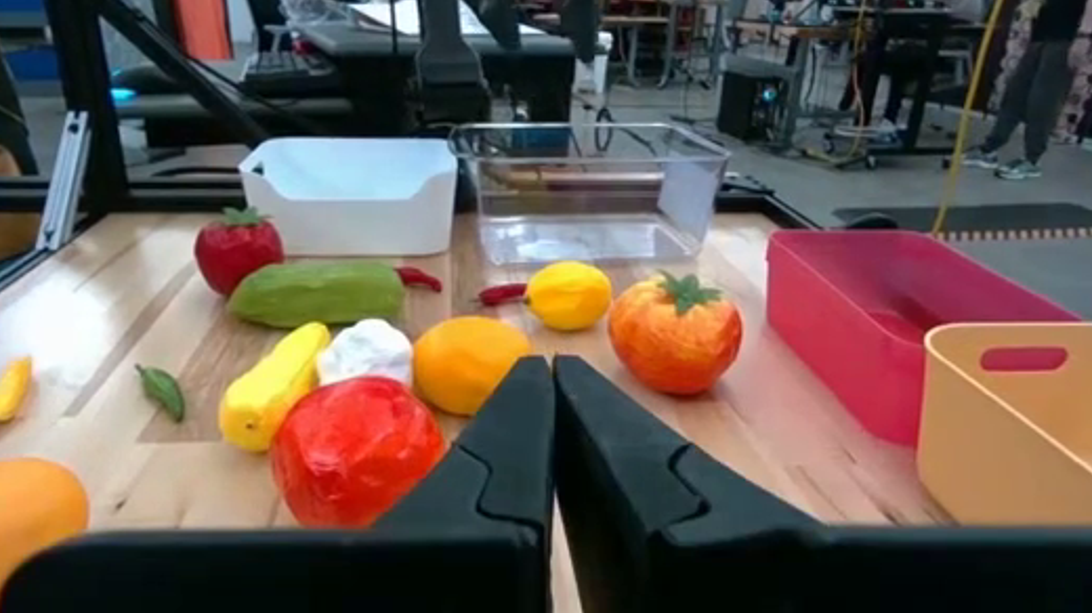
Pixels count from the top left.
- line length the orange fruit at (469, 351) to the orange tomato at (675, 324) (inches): 4.8
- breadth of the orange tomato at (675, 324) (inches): 3.0
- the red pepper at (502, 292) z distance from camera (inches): 21.4
